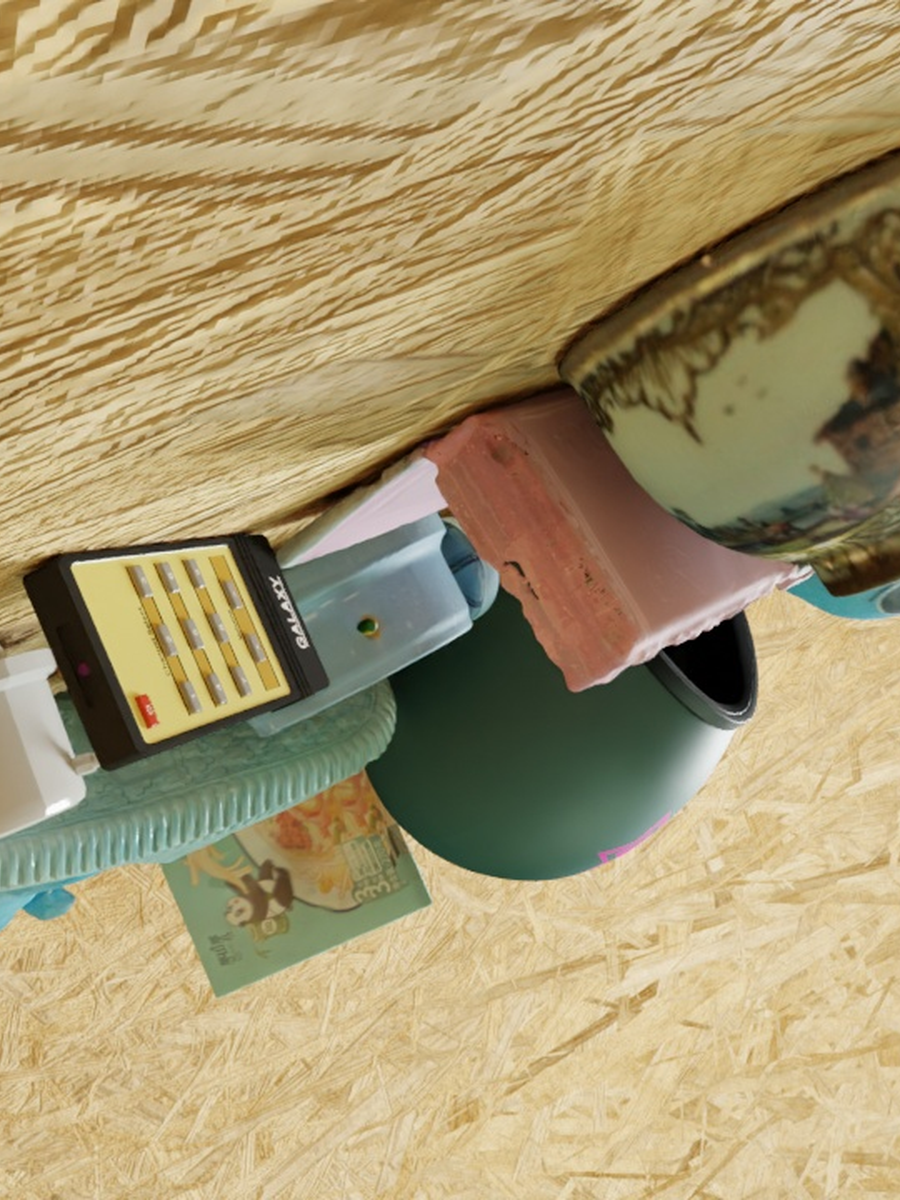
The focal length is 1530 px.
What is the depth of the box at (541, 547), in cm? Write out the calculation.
Edges: (279, 550), (800, 577)
Real size: about 19.1 cm
Size in pixels = sqrt((800 - 279)^2 + (577 - 550)^2) = 522 px
Distance = focal length * real size / size in pixels = 1530 * 19.1 / 522 = 56.0 cm
